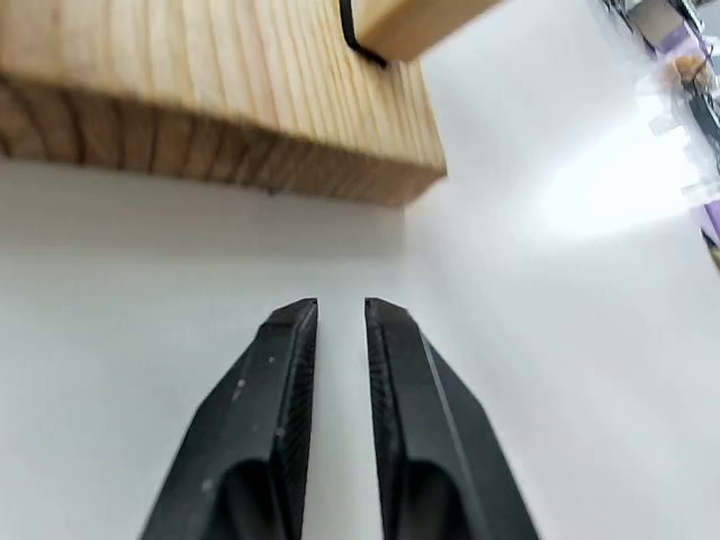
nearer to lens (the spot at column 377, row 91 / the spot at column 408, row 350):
The spot at column 408, row 350.
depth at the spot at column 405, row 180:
0.125 m.
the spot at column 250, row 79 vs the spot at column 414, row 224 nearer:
The spot at column 250, row 79.
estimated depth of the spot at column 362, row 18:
0.108 m.
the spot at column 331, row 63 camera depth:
0.105 m.
